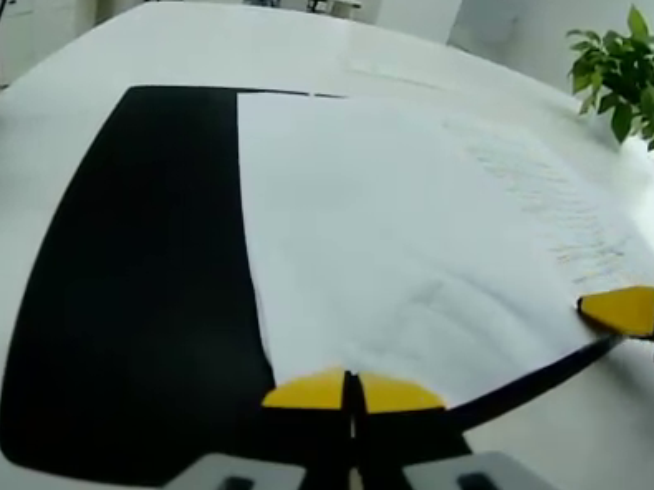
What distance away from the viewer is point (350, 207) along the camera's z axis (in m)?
0.203

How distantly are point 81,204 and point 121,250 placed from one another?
0.155 ft

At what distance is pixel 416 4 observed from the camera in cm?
230.7

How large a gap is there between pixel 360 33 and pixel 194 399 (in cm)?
84.8

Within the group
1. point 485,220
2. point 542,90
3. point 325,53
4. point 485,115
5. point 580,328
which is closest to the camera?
point 580,328

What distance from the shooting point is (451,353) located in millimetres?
139

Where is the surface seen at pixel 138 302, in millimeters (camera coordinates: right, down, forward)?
(-80, 26, 131)

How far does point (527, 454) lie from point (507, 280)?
0.322 feet

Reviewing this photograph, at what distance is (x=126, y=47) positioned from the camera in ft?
1.217

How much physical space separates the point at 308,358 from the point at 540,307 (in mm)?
130

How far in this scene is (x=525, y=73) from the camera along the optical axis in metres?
2.388

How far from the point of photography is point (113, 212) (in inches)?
6.36

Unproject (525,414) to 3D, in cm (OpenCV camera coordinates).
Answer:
(8.7, 8.0, 12.6)

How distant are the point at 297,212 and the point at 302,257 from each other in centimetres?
3.4

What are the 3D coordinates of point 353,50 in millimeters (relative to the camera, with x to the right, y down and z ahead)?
(44, -343, 548)

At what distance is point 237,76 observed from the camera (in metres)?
0.338

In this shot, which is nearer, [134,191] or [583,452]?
[583,452]

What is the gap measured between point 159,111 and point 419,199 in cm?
21.7

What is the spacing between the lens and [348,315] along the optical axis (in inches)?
5.79

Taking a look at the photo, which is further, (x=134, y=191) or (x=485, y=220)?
(x=485, y=220)

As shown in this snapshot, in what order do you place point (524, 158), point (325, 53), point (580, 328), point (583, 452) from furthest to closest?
point (325, 53) → point (524, 158) → point (580, 328) → point (583, 452)

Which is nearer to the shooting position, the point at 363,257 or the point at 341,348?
the point at 341,348

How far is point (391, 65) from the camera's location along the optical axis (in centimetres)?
52.7
